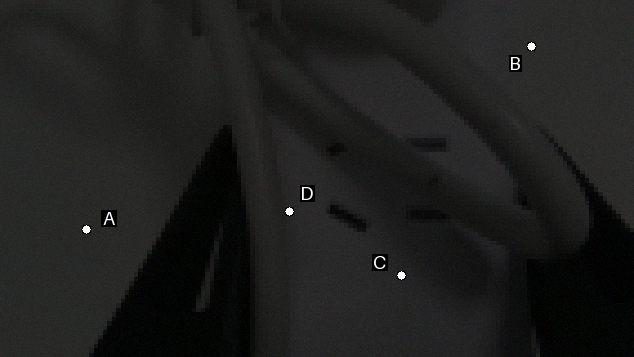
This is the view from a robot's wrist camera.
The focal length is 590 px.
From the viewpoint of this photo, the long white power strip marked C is fourteen centimetres away.
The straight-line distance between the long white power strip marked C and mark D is three centimetres.
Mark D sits fifteen centimetres from the camera.
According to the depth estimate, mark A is seventeen centimetres from the camera.
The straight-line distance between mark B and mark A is thirteen centimetres.
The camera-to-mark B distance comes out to sixteen centimetres.
